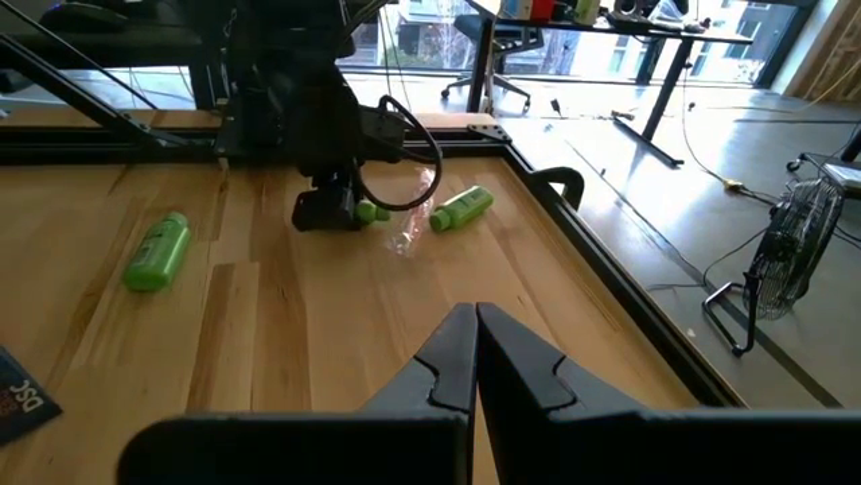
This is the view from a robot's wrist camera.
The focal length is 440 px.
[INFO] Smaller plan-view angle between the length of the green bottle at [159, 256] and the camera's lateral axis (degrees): 88
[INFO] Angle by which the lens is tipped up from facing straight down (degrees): 53
